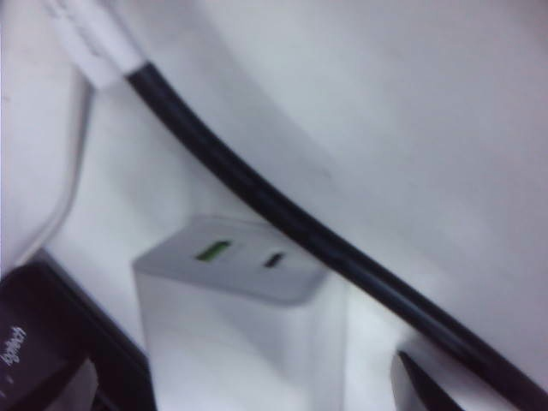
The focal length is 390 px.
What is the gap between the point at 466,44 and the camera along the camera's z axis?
0.238 feet

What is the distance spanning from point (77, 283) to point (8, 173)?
4.8 centimetres

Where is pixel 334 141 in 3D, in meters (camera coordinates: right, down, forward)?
(0.013, -0.014, 0.089)

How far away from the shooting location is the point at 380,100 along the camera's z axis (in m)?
0.082

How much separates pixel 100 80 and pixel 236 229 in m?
0.047

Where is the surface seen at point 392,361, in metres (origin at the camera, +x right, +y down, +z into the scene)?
(0.030, 0.041, 0.103)

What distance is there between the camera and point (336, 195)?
3.68 inches

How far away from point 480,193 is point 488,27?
31mm

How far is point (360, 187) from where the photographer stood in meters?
0.090

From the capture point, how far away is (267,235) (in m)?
0.100

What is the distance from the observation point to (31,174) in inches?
5.48

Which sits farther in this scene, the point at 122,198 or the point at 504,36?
the point at 122,198

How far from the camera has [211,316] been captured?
80 mm

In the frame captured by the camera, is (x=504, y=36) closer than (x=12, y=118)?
Yes

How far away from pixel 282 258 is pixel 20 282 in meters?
0.116

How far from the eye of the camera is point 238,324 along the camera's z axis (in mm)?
78

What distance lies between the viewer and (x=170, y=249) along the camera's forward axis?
92 millimetres

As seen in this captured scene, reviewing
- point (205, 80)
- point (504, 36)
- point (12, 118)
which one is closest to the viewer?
point (504, 36)

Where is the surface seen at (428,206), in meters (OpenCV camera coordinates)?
(0.033, 0.001, 0.085)

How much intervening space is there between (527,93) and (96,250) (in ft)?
0.443

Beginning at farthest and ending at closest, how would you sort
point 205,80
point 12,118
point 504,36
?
point 12,118, point 205,80, point 504,36

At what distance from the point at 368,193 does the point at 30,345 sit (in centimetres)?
14.1

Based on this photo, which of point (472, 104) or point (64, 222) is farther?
point (64, 222)
